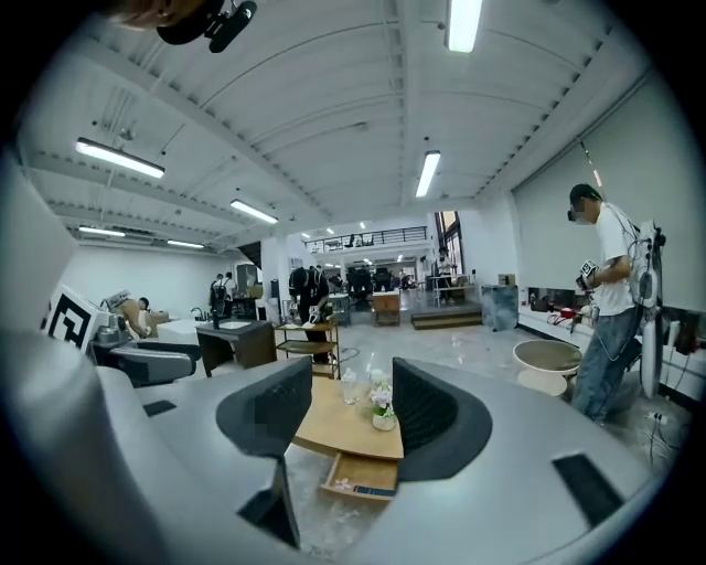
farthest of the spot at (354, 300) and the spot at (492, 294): the spot at (354, 300)
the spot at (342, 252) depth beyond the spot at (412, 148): 3.1 meters
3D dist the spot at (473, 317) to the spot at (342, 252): 3.7 meters
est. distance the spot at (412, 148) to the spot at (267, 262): 4.3 meters
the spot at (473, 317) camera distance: 3.0 meters
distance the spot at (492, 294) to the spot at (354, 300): 3.2 meters
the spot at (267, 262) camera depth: 4.4 meters
